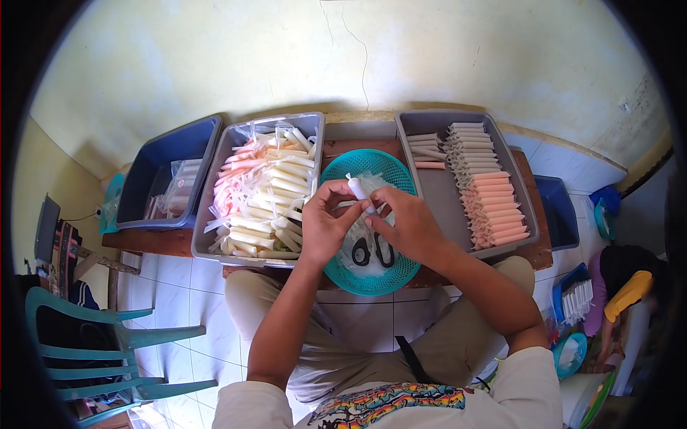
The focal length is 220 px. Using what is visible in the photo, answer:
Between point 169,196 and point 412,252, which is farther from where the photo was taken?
point 169,196

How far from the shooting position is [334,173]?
493 millimetres

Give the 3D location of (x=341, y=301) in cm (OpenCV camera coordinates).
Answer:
(-2.0, 28.5, 76.0)

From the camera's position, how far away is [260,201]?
458mm

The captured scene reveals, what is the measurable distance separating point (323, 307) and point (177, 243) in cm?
56.5

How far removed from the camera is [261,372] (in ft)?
0.959

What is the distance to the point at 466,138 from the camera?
50.4 cm

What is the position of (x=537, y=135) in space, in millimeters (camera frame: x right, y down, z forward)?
(743, -339, 557)

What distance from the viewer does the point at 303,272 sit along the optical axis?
32.4 centimetres

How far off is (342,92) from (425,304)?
74.8cm

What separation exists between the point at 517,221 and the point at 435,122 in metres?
0.343

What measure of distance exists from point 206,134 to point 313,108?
1.317 ft

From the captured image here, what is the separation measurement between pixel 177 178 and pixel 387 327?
2.802 feet

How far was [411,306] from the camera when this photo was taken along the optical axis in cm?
73.4

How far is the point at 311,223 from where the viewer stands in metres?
0.323

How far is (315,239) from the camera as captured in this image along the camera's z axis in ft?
1.045

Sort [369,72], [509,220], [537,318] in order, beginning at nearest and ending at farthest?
[537,318]
[509,220]
[369,72]

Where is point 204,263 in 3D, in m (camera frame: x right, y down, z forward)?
(-0.653, 0.188, 0.847)

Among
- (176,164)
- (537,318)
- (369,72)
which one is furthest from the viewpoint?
(176,164)

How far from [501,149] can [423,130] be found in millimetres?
233

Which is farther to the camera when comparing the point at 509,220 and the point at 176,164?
the point at 176,164

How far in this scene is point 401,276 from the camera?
1.365ft

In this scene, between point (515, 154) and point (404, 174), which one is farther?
point (515, 154)
